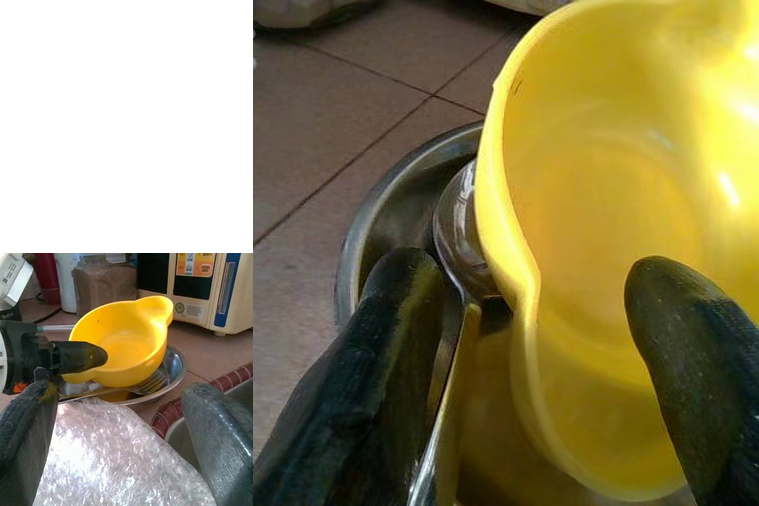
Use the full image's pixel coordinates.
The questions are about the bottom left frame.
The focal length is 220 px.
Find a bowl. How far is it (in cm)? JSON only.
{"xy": [120, 340], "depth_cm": 28.1}
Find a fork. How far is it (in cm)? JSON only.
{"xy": [151, 383], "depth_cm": 24.4}
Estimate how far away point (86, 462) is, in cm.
13.4
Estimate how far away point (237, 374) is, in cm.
28.0
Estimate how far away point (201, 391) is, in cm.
8.5
